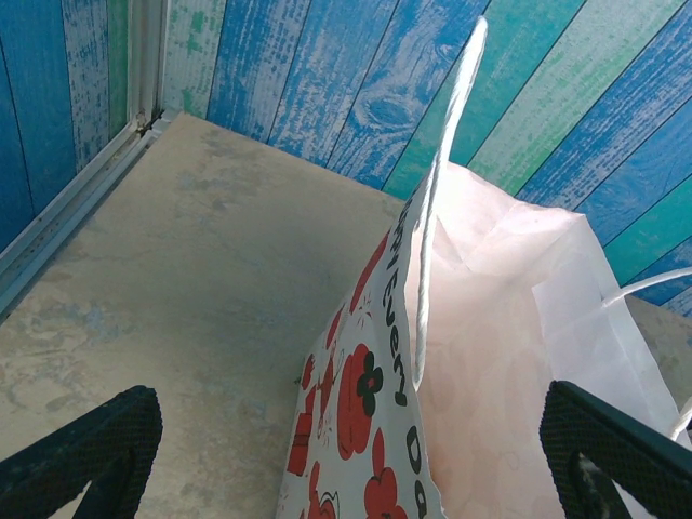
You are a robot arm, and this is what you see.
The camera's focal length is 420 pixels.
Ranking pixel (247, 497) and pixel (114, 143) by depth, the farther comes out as pixel (114, 143).
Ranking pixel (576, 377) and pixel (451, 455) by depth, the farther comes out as pixel (451, 455).
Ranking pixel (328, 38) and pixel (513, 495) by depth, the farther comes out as pixel (328, 38).
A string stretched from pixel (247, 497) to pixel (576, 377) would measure 262 mm.
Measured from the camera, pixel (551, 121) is 565 mm away.
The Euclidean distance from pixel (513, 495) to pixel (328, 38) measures 515 mm.
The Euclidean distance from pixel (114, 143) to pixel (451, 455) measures 542 mm.
